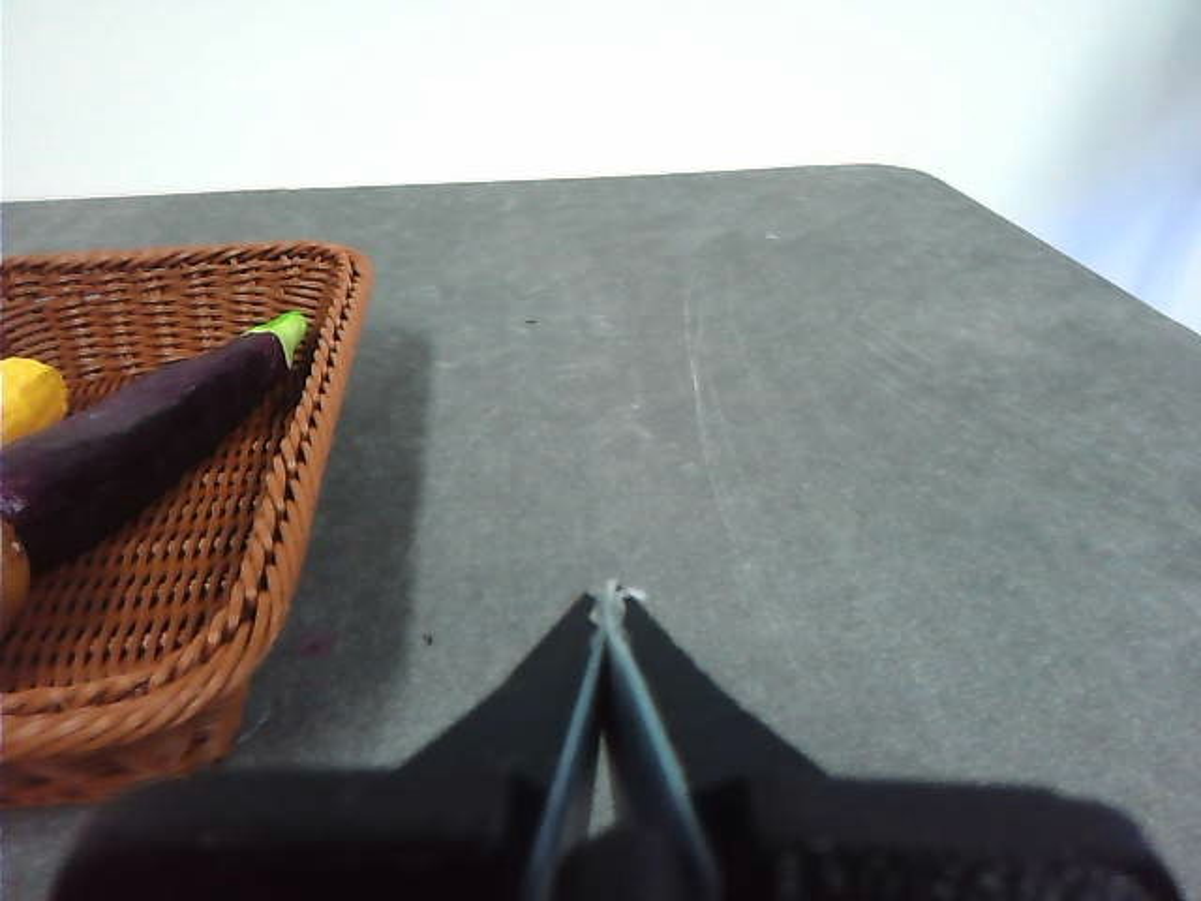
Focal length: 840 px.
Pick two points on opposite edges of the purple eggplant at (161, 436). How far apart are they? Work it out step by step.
True span: about 3.8 cm
Edge pixels: (134, 382), (181, 474)
Span in pixels = sqrt((181 - 134)^2 + (474 - 382)^2) = 103 px
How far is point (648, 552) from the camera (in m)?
0.321
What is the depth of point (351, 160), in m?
0.685
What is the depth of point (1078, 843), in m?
0.053
